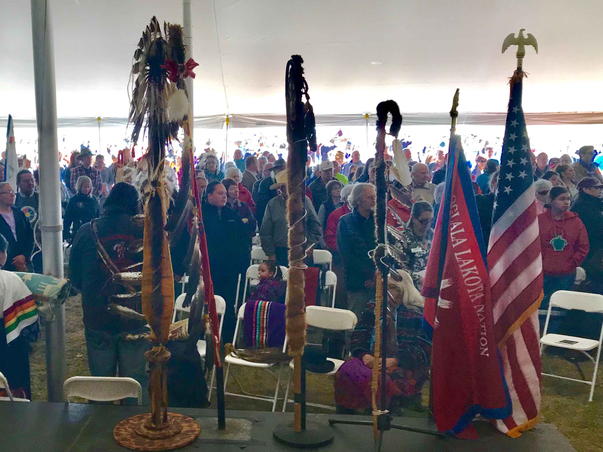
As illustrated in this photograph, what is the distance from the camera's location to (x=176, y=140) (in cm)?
240

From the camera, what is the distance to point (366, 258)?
4.70 meters

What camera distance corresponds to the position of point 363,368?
359 cm

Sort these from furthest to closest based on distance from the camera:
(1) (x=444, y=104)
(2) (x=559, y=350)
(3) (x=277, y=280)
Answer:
(1) (x=444, y=104), (2) (x=559, y=350), (3) (x=277, y=280)

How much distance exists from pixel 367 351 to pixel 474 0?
565 centimetres

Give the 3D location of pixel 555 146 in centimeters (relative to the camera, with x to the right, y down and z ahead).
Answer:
(562, -175, 1178)

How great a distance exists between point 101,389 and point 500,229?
2307 millimetres

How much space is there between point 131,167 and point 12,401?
236 cm

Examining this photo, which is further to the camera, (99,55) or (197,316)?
(99,55)

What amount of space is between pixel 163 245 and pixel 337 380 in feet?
5.91

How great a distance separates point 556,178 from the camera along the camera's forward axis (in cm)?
707

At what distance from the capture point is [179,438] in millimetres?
2351

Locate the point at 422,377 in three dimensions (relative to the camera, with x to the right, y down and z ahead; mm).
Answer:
(829, 1044, 3630)

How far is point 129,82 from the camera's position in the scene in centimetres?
241

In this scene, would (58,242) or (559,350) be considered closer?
(58,242)

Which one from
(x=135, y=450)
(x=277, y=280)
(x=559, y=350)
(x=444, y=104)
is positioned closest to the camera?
(x=135, y=450)

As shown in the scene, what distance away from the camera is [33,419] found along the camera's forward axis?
2512 mm

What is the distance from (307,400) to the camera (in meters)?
4.35

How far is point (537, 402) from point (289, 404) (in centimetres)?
219

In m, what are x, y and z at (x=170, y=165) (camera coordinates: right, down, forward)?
(-1.16, -0.53, 4.61)

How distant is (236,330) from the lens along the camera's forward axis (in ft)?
14.6

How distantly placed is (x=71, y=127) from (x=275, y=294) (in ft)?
31.9
